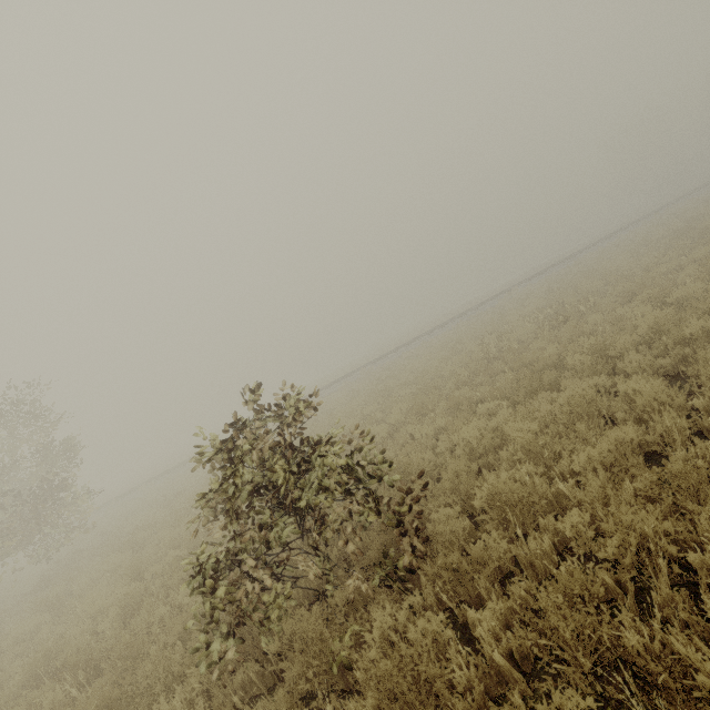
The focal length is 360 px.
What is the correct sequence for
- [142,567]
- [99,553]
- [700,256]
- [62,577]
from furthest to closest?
[99,553] > [62,577] > [700,256] > [142,567]

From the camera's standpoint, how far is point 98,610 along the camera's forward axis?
26.3 ft

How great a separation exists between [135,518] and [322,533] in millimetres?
16675

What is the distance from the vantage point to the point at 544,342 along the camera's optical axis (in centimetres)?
1041

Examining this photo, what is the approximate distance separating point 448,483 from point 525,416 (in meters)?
1.83

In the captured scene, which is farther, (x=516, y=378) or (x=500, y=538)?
(x=516, y=378)

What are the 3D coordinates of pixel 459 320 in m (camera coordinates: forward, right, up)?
(27.88, 8.23, 2.74)

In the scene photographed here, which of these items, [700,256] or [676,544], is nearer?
[676,544]

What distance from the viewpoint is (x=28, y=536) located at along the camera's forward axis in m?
13.8

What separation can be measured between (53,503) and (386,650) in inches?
664

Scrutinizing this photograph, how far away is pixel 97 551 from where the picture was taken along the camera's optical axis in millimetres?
14375

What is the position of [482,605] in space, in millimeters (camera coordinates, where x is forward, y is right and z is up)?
(3750, 1342, -2643)

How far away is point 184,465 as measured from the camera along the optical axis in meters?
28.1

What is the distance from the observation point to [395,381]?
1705 cm

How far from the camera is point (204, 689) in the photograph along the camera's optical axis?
13.1 feet

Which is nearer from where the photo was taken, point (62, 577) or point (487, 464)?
point (487, 464)

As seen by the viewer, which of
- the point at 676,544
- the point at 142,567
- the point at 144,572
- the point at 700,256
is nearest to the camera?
the point at 676,544

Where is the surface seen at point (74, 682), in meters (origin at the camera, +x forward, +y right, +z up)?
(5.78, -4.56, -5.34)

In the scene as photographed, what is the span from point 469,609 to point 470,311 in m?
28.8
